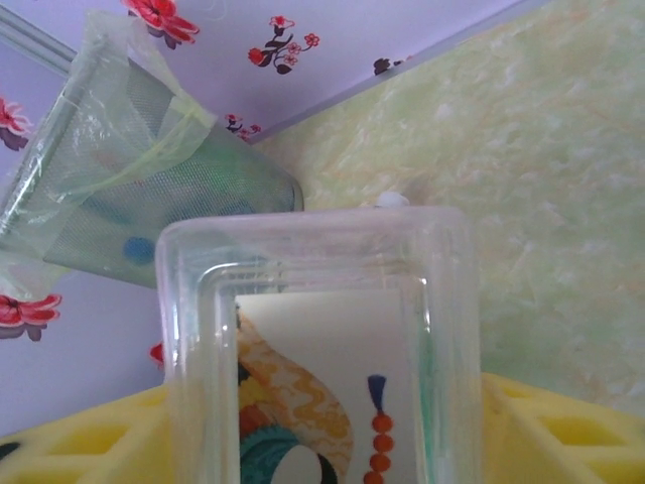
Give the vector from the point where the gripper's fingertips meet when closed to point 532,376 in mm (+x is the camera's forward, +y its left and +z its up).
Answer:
(177, -142, -56)

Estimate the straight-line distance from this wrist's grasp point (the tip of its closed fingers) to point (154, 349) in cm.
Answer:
68.7

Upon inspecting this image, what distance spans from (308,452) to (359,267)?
1.32 inches

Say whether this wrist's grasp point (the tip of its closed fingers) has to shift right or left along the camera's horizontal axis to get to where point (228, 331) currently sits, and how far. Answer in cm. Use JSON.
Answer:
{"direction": "left", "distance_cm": 1.9}

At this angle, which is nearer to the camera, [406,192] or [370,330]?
[370,330]

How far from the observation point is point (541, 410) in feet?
0.231

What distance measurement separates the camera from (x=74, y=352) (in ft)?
1.979

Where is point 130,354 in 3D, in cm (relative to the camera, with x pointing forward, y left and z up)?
(66.1, 33.1, -18.9)

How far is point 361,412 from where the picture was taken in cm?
6.9

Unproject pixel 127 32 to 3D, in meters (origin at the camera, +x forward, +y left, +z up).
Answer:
(0.372, 0.190, 0.201)

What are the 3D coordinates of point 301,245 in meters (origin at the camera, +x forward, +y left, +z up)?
(0.073, 0.004, -0.001)

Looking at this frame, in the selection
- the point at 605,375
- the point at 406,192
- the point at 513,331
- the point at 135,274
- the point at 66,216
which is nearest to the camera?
the point at 605,375

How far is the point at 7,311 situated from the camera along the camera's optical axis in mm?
553

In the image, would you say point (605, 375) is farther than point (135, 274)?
No

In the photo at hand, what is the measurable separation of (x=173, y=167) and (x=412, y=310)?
0.367m

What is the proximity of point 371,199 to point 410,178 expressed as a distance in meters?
0.051

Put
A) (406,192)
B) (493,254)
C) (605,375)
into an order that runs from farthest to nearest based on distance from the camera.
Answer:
(406,192), (493,254), (605,375)

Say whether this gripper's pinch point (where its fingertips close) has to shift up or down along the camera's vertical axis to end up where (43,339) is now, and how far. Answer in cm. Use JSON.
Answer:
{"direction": "down", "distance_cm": 10.7}

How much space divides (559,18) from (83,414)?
17.96 inches

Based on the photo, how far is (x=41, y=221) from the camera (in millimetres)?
335

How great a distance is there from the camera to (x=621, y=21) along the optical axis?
1.044ft

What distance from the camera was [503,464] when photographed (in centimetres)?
6.6

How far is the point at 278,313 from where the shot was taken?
0.231 ft

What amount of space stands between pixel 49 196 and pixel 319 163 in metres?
0.318

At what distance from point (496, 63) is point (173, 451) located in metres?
0.438

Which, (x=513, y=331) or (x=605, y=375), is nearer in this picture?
(x=605, y=375)

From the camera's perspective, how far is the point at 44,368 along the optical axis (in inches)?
22.64
